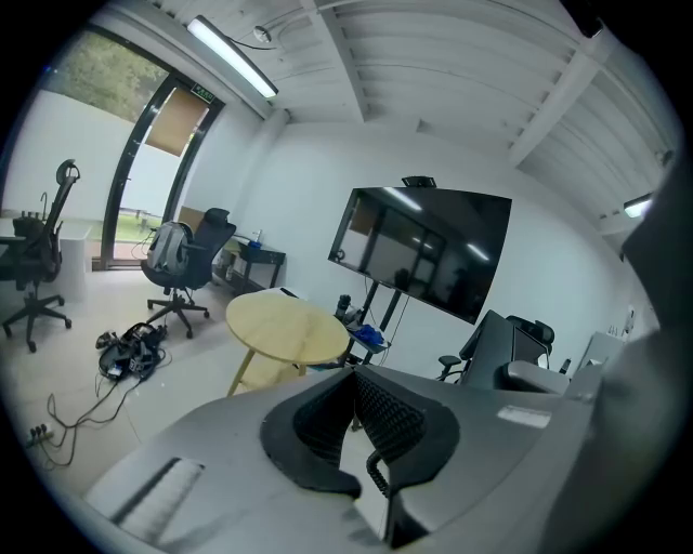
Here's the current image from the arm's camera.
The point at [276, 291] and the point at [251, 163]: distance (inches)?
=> About 69.4 inches
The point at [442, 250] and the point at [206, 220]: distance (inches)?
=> About 76.9 inches
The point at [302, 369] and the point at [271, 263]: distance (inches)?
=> About 47.9 inches
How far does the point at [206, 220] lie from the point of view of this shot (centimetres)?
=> About 122.1 centimetres
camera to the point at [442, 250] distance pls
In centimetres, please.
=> About 79.3 centimetres
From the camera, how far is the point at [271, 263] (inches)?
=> About 62.0 inches
